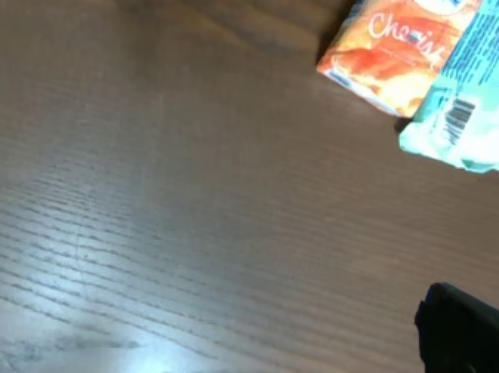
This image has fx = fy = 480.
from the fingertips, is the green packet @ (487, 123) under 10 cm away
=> No
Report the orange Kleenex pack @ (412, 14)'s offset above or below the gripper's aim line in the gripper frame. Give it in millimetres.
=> 24 mm up
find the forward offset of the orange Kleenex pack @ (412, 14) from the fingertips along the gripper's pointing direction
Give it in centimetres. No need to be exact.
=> 17 cm
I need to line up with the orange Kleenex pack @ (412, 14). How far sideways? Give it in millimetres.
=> 115 mm to the right
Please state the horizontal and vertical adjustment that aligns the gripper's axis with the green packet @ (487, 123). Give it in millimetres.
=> 159 mm to the right, 28 mm down
